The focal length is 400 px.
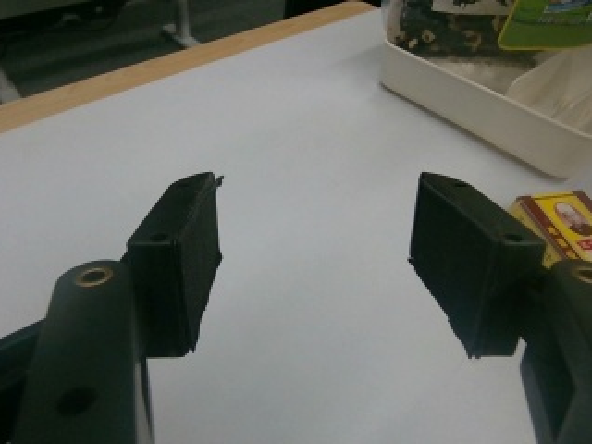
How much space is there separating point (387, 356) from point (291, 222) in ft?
0.374

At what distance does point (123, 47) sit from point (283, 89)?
1.678m

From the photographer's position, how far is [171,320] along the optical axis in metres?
0.081

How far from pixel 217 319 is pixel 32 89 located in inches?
65.85

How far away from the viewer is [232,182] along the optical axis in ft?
1.046

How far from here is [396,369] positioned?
230 mm

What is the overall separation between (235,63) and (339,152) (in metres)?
0.179

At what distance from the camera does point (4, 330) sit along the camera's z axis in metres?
0.222

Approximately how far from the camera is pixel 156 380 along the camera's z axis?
213 mm

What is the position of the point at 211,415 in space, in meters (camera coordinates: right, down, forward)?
(-0.043, 0.099, 0.204)

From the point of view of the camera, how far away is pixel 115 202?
294 mm

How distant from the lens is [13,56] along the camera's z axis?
163.9cm

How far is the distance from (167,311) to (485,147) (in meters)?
0.375

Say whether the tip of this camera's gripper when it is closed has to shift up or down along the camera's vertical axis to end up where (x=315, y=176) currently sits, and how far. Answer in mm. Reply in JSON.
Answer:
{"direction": "up", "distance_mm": 33}

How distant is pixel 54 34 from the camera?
1794 mm

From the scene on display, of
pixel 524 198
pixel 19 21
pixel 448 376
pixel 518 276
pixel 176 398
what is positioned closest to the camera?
pixel 518 276

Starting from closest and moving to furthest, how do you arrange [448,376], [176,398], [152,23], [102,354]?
[102,354]
[176,398]
[448,376]
[152,23]

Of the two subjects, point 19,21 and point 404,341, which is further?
point 19,21

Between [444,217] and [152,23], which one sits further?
[152,23]

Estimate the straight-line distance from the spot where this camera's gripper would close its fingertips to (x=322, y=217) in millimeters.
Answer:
196

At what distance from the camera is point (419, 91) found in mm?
400

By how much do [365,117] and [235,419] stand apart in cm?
29.6

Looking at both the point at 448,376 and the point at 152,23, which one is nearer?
the point at 448,376

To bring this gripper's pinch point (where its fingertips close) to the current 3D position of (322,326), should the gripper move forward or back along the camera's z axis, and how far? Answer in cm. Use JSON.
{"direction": "forward", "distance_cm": 13.6}

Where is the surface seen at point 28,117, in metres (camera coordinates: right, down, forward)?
(-0.251, -0.098, 0.371)

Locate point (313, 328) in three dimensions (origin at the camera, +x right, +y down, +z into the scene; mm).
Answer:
(11, 64, 242)

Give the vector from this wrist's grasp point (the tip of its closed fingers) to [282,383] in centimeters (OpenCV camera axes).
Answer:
(-1.1, 9.3, 11.1)
